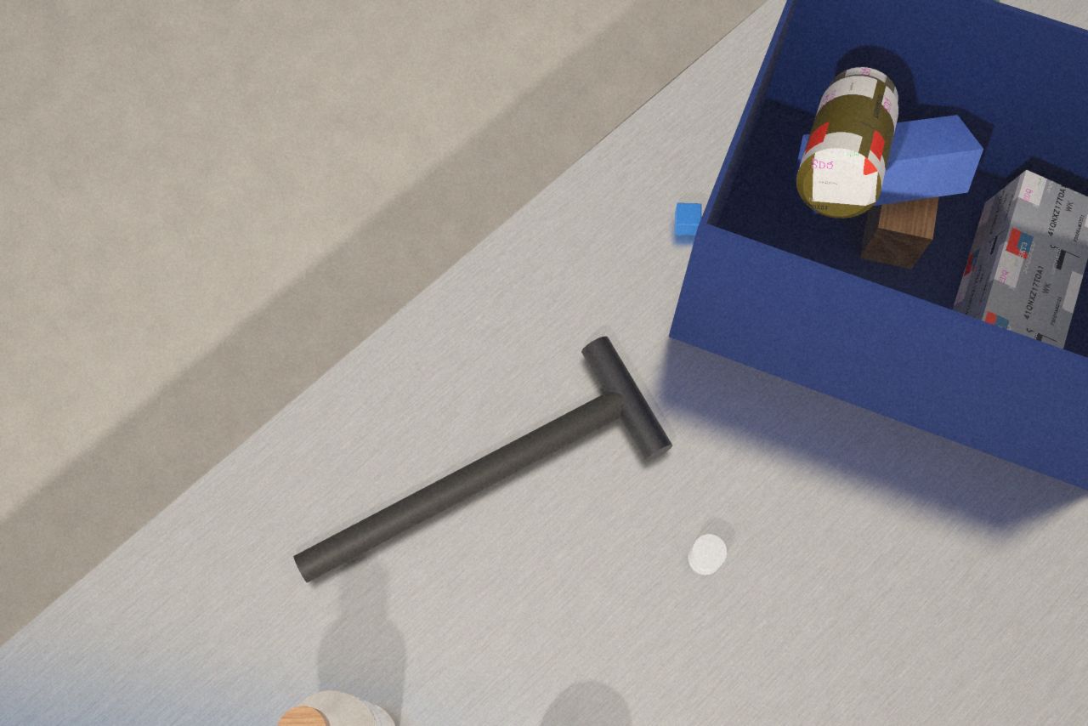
Work out how far the block near (688,218) is from the camera's viewpoint.
about 104.7 cm

How long would a straight line from the hammer near (503,462) to the jar near (849,144) be?
about 37.0 cm

Q: distance between the cylinder near (707,554) and the block near (688,218)?
about 30.2 cm

Find out if the cylinder near (707,554) is farther than 40 cm from the camera
yes

Depth reading at pixel (60,226)?
about 182.0 cm

Work out how far the jar near (849,144) is from the camera's viewpoint.
about 85.2 cm

